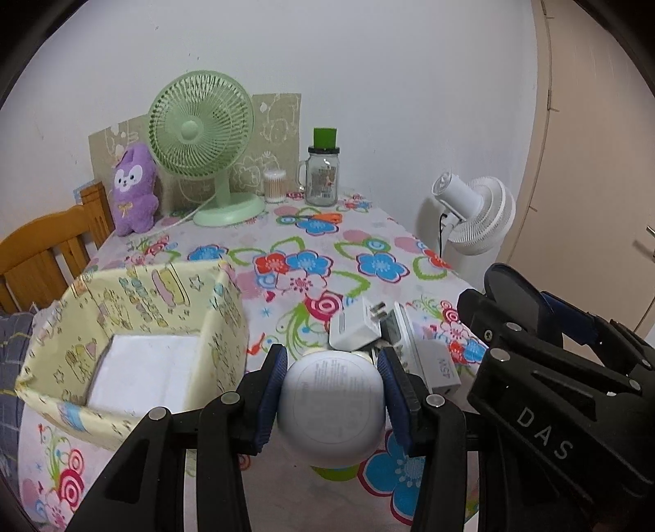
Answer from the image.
To drag a selection box from the center of the white plug adapter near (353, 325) to the center of the purple plush toy in top-origin pixel coordinates, would the y displacement be positive or negative? Return JSON.
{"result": "negative"}
If the photo is trimmed a little at a time from the top, which of the green lid or the white plug adapter gets cut off first? Return JSON.
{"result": "the green lid"}
If the image is rotated 180 degrees, which side of the white plug adapter does the green desk fan end up on: right or left? Return JSON.
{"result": "right"}
To shift a digital zoom from framing the purple plush toy to framing the green lid, which horizontal direction must the view pan in the image, left or right? Return JSON.
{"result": "right"}
If the purple plush toy were pushed a little toward the right edge of the frame, would it get farther from the centre? Return JSON.
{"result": "no"}
For someone standing in front of the camera and facing it, is the green desk fan to their left or right? Return JSON.
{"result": "right"}
